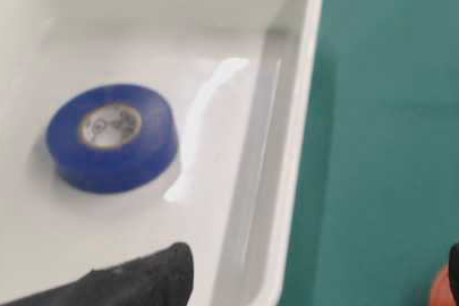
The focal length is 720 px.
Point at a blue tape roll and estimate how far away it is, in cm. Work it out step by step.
Pixel: (111, 138)
Opposite edges: (51, 154), (173, 123)
Size in pixels = √((173 - 51)² + (154 - 123)²) = 126 px
Physical size ≈ 7.2 cm
Depth = focal length × physical size / size in pixels = 720 × 7.2 / 126 = 41.1 cm
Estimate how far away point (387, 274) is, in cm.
38.7
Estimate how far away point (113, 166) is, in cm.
41.0
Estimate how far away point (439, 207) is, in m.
0.414
